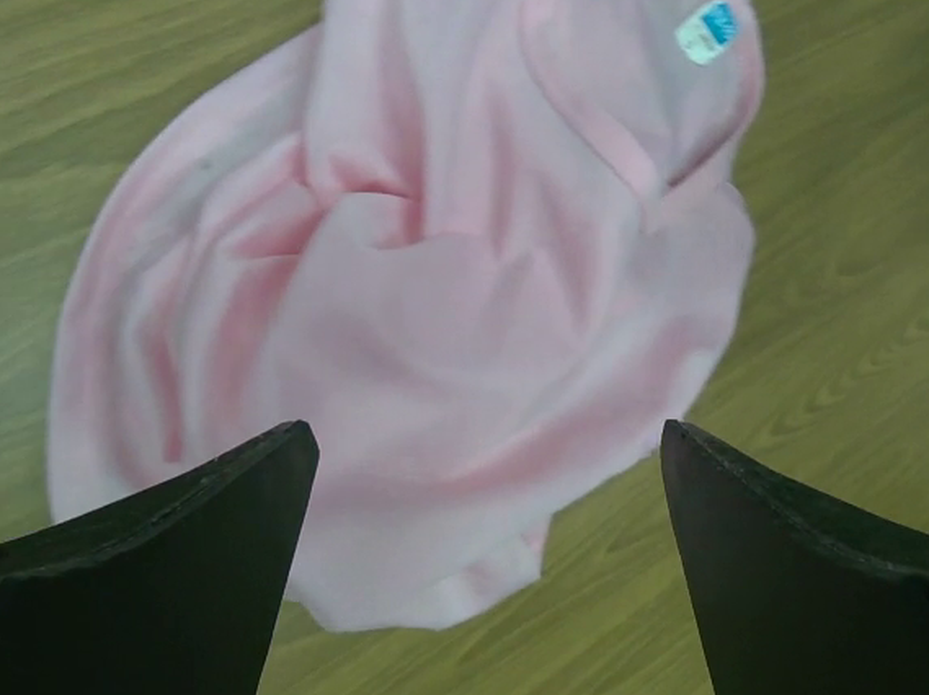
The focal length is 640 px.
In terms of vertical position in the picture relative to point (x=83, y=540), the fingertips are further up.
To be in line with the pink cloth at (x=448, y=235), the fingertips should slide 0.7 inches left.
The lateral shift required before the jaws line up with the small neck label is 4.2 inches right.
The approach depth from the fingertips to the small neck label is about 10.2 inches.
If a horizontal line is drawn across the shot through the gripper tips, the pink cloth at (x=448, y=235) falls above it.
